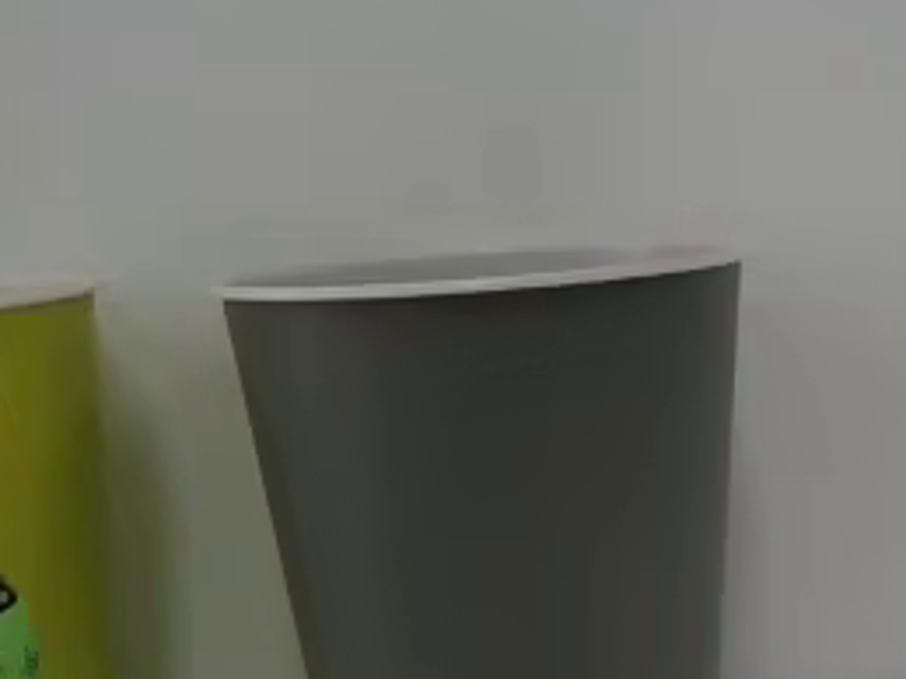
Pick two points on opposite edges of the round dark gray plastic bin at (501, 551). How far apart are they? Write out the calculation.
Real size ≈ 16.3 cm
Edge pixels: (288, 572), (722, 572)
Size in the image = 722 - 288 = 434 px
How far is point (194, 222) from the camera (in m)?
0.619
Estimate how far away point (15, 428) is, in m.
0.506
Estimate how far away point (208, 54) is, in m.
0.596
